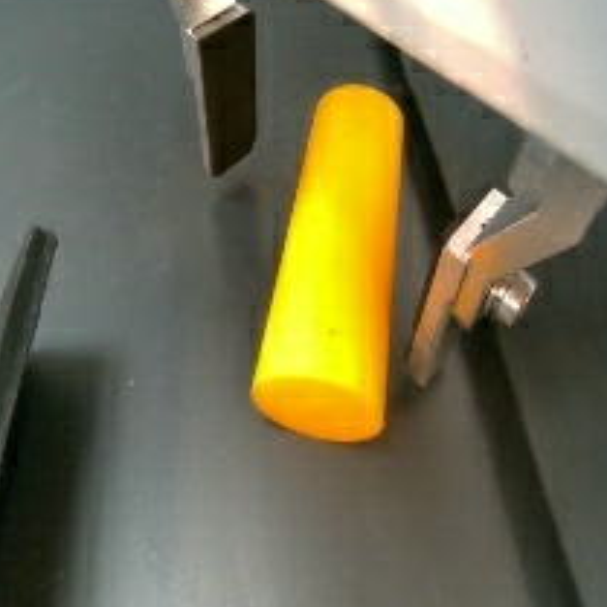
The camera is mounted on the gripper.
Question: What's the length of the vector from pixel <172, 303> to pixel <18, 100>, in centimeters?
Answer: 12 cm.

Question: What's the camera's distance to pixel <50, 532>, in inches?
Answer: 4 in.

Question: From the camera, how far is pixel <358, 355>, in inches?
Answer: 4 in.

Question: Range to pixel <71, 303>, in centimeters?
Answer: 15 cm.

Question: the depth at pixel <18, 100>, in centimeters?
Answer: 20 cm.

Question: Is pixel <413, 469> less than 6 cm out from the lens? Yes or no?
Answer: No.

